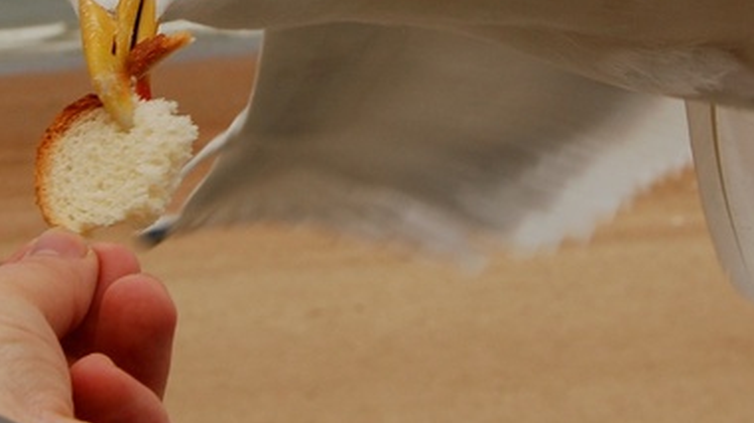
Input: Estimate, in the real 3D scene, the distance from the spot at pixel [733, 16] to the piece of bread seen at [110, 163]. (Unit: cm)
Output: The distance is about 23.0 cm.
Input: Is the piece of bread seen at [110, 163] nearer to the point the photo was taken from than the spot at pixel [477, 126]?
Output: yes
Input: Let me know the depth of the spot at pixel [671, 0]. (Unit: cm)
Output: The depth is 85.8 cm.
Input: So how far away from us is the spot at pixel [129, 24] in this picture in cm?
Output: The camera is 72.7 cm from the spot at pixel [129, 24].
